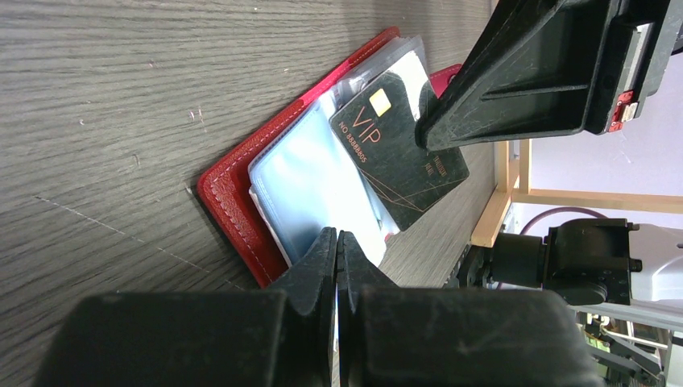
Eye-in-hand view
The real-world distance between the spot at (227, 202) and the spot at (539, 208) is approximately 0.496 metres.
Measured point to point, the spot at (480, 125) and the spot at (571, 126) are 0.045 metres apart.
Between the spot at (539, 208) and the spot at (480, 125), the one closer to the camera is the spot at (480, 125).
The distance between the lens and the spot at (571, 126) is 0.175 metres.
